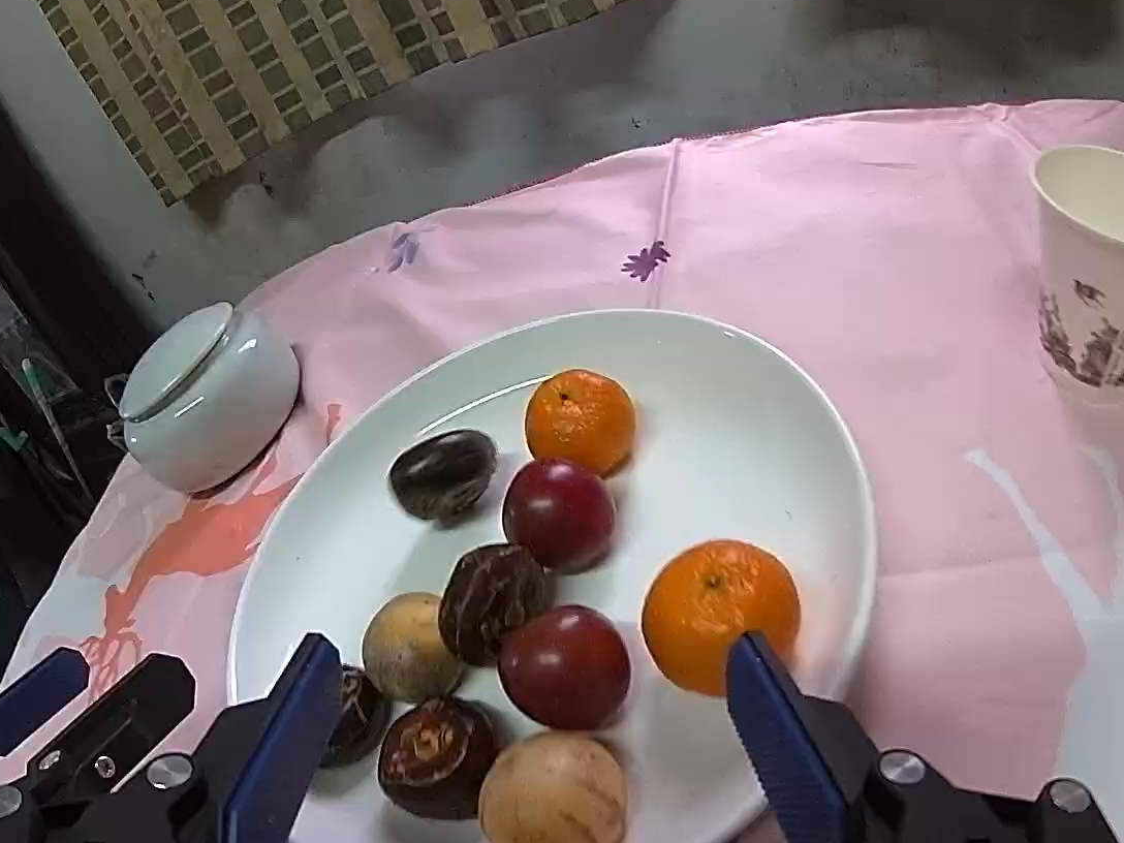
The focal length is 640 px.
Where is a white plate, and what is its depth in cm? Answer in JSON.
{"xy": [743, 453], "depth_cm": 23.3}
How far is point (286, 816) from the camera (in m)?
0.08
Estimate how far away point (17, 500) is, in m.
1.32
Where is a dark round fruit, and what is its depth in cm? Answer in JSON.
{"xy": [565, 667], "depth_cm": 17.6}
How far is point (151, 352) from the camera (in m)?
0.38
